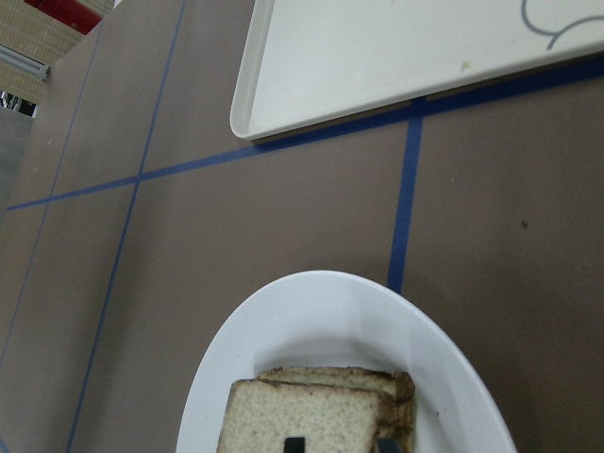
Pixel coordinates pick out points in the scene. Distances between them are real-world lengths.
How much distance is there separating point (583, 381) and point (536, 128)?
0.118 meters

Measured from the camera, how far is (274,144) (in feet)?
1.212

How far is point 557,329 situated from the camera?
0.186 m

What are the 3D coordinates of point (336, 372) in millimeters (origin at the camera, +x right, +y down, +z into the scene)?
(17, 75, 222)

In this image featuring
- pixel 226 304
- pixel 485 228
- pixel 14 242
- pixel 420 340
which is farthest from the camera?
pixel 14 242

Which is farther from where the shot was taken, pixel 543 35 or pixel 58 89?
pixel 58 89

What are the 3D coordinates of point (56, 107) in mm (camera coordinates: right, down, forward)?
(-594, -284, 1048)

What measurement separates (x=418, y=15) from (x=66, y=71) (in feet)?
3.445

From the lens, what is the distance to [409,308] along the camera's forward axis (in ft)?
0.642

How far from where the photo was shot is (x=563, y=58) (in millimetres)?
210

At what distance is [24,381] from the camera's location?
0.663m

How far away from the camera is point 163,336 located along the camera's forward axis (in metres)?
0.411

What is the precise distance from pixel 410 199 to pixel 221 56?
1.072ft

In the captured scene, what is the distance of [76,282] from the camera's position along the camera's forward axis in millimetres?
614

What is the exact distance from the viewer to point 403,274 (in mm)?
247

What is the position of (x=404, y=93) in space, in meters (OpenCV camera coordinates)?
(0.062, -0.081, 0.268)

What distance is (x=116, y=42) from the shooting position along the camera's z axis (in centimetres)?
81.7

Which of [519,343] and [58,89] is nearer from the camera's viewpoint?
[519,343]

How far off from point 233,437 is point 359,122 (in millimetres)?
212

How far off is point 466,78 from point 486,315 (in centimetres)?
12.8

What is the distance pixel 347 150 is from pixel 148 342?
27.7cm

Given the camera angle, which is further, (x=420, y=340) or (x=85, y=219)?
(x=85, y=219)

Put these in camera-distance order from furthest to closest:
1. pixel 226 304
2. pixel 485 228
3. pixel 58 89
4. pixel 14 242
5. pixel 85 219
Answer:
pixel 58 89, pixel 14 242, pixel 85 219, pixel 226 304, pixel 485 228
